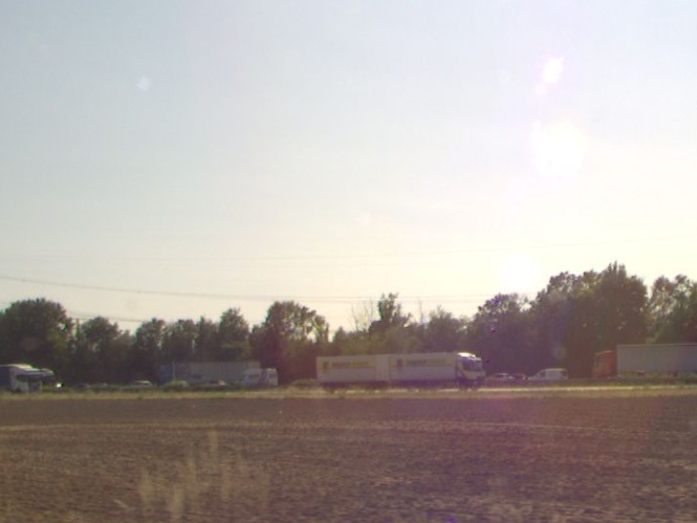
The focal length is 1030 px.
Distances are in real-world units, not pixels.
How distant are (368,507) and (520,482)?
3079 mm

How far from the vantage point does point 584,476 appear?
52.9ft

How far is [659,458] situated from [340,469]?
5960 millimetres

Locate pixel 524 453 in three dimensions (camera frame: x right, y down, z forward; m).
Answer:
(3.62, 3.75, 20.58)

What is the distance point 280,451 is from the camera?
22.4m

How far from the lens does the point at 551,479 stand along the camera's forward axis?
15797 mm

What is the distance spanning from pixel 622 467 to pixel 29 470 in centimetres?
1126

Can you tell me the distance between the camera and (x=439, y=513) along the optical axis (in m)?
13.1

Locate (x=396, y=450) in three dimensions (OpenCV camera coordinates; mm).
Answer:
(1068, 3936, 22065)

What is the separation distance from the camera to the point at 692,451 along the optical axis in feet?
64.9

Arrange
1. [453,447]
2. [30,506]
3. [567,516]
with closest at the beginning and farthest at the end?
[567,516], [30,506], [453,447]

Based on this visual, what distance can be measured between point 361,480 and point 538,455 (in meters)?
4.35

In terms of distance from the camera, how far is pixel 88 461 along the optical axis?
2158cm

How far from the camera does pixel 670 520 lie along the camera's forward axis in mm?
11767

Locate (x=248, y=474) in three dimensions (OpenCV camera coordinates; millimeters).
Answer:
(-1785, 3707, 18696)

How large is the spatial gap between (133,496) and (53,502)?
1151mm

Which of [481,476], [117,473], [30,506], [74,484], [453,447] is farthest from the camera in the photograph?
[453,447]

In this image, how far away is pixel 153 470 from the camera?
64.9 feet

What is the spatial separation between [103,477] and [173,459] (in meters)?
2.82

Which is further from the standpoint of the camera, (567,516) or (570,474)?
(570,474)

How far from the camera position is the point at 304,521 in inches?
507

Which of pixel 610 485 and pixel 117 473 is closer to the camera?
pixel 610 485

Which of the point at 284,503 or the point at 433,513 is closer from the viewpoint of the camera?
the point at 433,513
